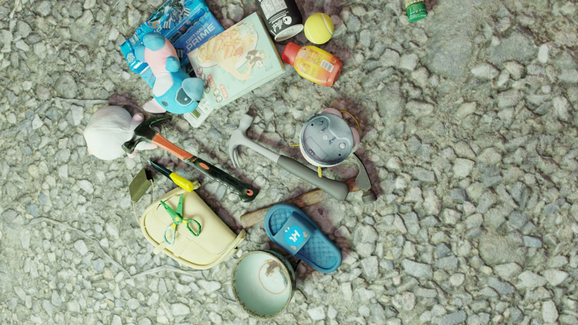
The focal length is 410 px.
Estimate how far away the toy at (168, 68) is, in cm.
95.7
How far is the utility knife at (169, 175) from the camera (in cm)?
103.0
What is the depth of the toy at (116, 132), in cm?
103.8
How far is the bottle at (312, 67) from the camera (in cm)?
92.9
